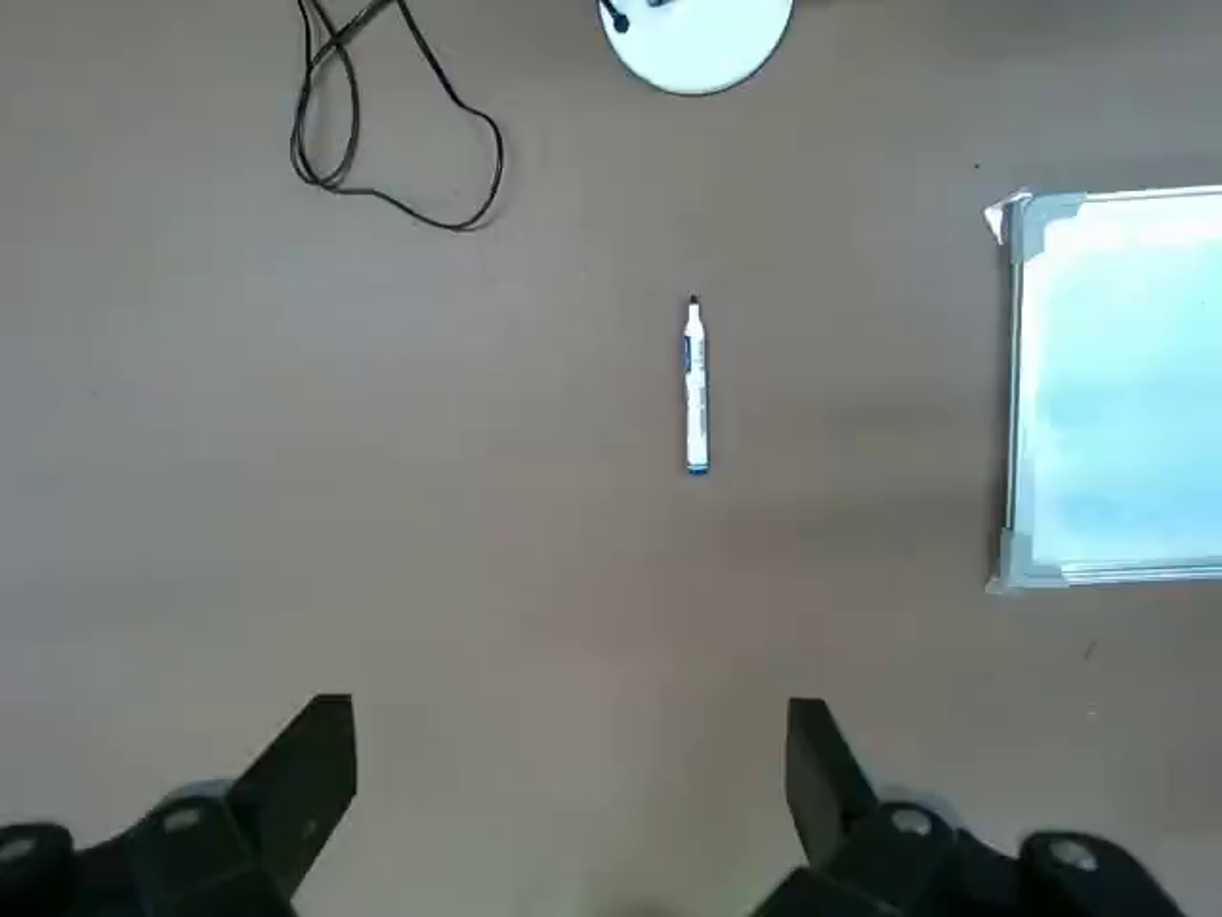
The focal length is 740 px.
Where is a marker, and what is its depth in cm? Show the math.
Position in the image: (695, 394)
Opposite edges: (694, 295), (698, 474)
Span in the image = √((698 - 694)² + (474 - 295)²) = 179 px
True span ≈ 13.8 cm
Depth = focal length × true span / span in the image = 740 × 13.8 / 179 = 57.1 cm
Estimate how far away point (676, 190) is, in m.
0.555
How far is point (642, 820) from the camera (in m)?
0.638
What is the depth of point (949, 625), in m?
0.597
